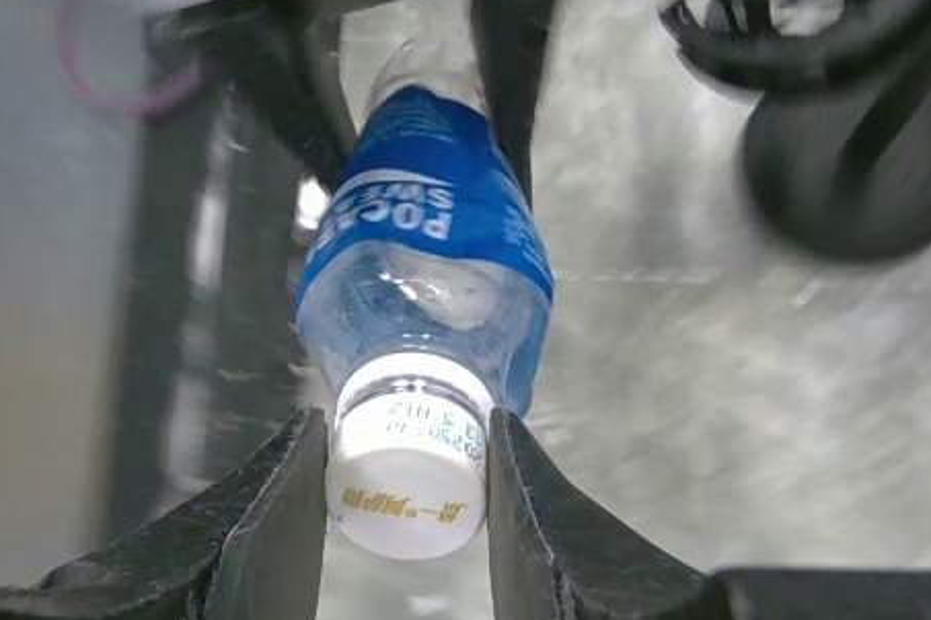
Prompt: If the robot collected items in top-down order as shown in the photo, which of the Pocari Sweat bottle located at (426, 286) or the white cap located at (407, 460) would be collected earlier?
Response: The Pocari Sweat bottle.

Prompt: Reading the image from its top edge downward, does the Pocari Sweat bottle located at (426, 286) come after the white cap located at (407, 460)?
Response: No.

